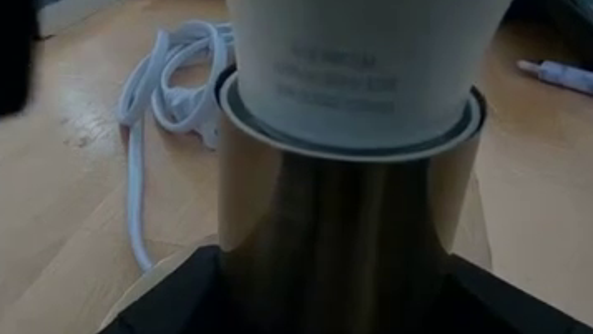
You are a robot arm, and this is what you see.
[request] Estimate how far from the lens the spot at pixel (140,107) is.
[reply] Roughly 232 millimetres
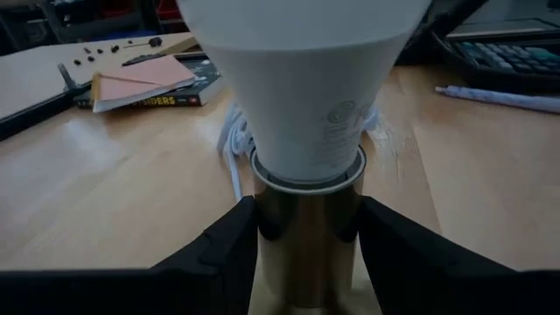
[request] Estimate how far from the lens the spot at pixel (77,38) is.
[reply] Roughly 2441 millimetres
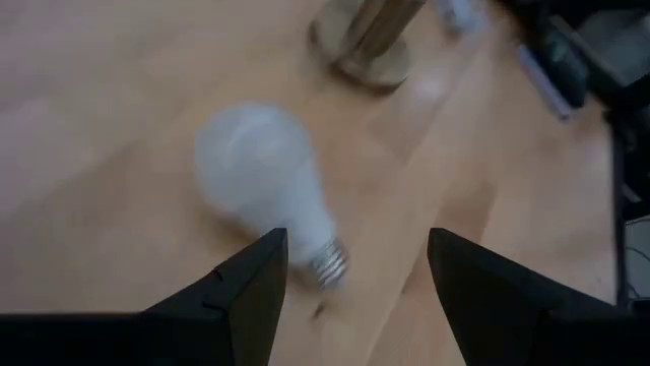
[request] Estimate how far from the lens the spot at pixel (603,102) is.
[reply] Roughly 559 millimetres
